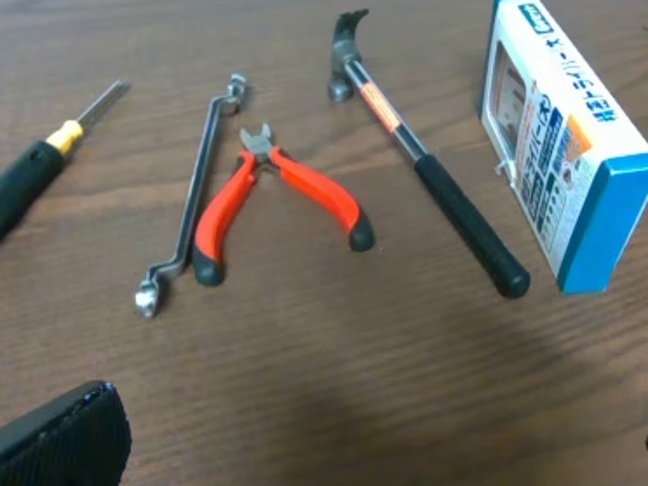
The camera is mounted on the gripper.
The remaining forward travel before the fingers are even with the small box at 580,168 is 134 mm.
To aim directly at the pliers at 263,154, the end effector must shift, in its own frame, down.
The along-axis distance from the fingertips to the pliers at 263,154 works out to 216 mm.
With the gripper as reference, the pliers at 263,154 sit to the left.
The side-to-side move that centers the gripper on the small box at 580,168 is 76 mm to the right.
